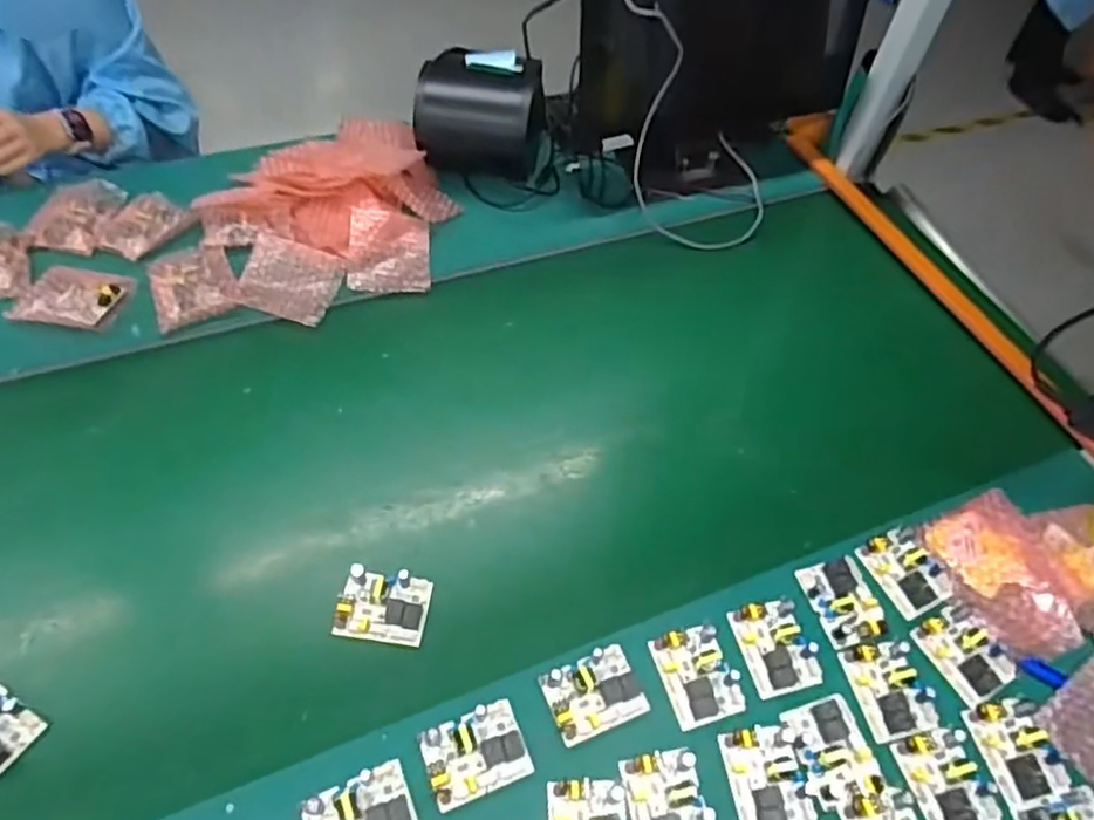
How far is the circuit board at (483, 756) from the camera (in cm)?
61.7
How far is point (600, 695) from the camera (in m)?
0.645
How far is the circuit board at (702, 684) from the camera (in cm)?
67.0
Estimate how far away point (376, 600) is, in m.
0.689
